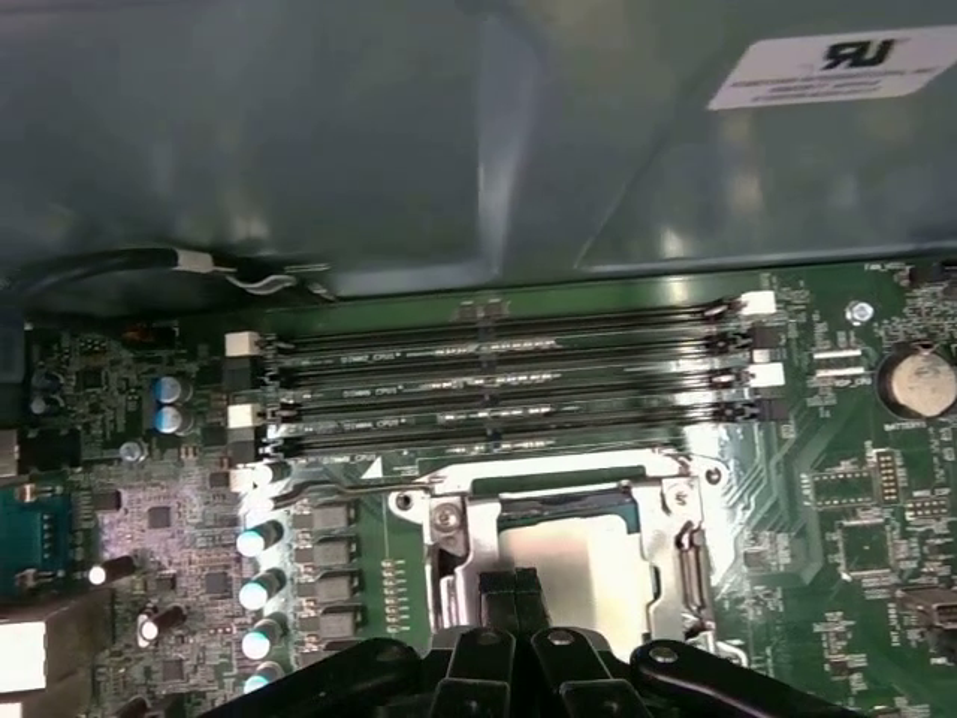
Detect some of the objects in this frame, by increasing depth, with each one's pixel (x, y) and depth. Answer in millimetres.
black cable: [32, 280]; 125 mm
cylindrical capacitor: [262, 588]; 169 mm
green computer motherboard: [250, 467]; 171 mm
cylindrical capacitor: [251, 542]; 171 mm
cylindrical capacitor: [269, 630]; 172 mm
cylindrical capacitor: [171, 618]; 172 mm
cylindrical capacitor: [263, 473]; 172 mm
cylindrical capacitor: [168, 419]; 173 mm
cylindrical capacitor: [121, 567]; 173 mm
cylindrical capacitor: [268, 672]; 173 mm
cylindrical capacitor: [166, 389]; 174 mm
cylindrical capacitor: [39, 404]; 175 mm
cylindrical capacitor: [45, 380]; 177 mm

